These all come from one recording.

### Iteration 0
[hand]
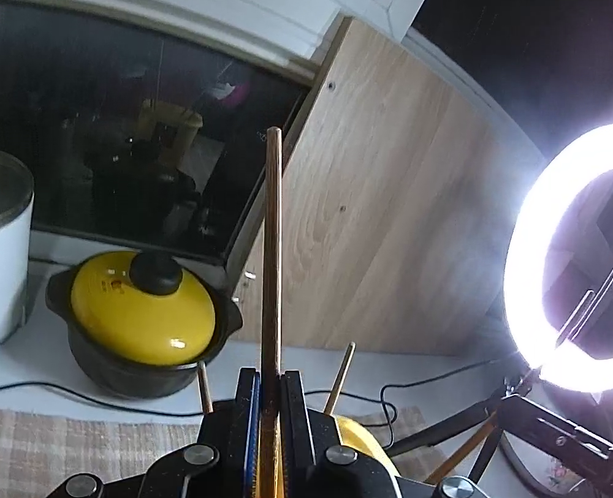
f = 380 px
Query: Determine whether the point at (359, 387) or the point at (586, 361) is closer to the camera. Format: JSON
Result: {"answer": "point at (586, 361)"}

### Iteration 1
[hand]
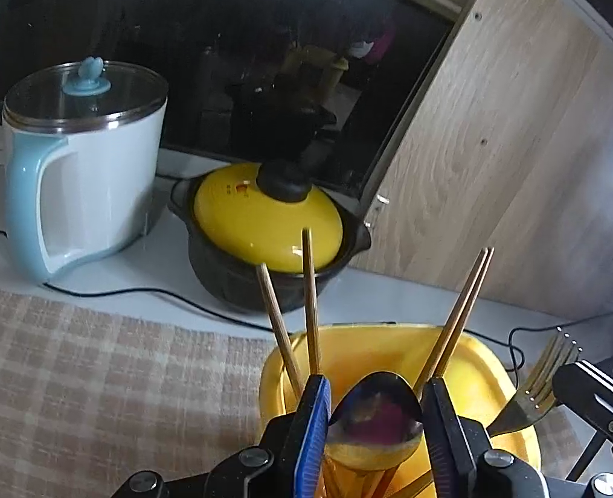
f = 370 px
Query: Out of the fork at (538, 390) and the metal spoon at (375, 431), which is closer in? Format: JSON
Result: {"answer": "metal spoon"}

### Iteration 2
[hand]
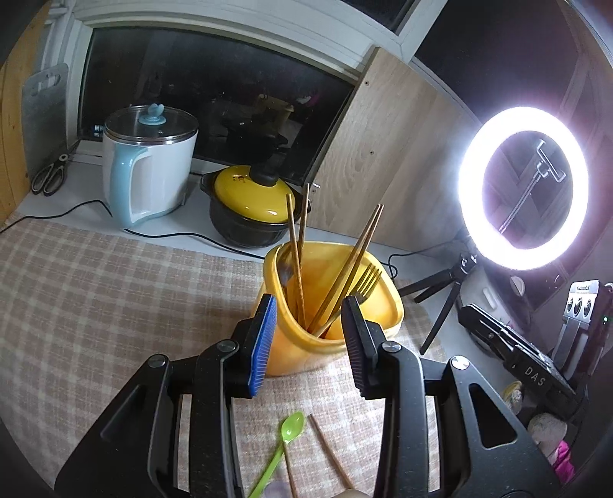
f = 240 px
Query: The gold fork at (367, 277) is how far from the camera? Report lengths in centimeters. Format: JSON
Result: {"answer_cm": 27.9}
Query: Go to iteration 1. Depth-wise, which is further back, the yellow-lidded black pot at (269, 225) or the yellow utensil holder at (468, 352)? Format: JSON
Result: {"answer": "yellow-lidded black pot"}
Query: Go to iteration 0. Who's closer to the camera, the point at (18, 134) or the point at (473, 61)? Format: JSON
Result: {"answer": "point at (18, 134)"}

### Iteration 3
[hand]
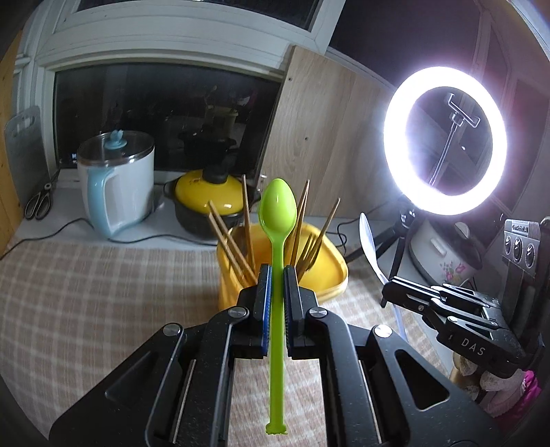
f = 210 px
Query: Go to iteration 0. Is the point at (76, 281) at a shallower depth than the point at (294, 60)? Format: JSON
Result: {"answer": true}
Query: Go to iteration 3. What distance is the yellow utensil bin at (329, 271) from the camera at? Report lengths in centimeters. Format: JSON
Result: {"answer_cm": 26.5}
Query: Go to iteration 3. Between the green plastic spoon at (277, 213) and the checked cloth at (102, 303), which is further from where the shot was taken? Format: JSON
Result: {"answer": "checked cloth"}
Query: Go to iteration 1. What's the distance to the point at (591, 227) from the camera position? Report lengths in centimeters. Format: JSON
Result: {"answer_cm": 44.9}
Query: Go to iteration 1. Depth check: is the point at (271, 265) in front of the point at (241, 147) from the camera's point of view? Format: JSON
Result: {"answer": true}
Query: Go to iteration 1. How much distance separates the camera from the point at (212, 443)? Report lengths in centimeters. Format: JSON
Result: {"answer_cm": 24.4}
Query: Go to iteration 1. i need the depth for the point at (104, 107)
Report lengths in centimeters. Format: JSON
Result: {"answer_cm": 26.0}
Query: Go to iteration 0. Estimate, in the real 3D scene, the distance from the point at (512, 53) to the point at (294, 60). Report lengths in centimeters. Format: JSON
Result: {"answer_cm": 41.4}
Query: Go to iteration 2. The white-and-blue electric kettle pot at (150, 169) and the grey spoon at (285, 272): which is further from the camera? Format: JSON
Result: {"answer": "white-and-blue electric kettle pot"}
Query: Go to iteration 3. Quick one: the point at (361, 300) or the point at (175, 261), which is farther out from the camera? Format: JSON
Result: {"answer": "point at (361, 300)"}
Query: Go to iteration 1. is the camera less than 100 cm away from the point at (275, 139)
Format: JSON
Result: {"answer": true}
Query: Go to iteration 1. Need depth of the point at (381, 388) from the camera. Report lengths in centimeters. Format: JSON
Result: {"answer_cm": 11.1}
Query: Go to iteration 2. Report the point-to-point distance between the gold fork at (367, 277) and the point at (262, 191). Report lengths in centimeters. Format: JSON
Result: {"answer_cm": 20.5}
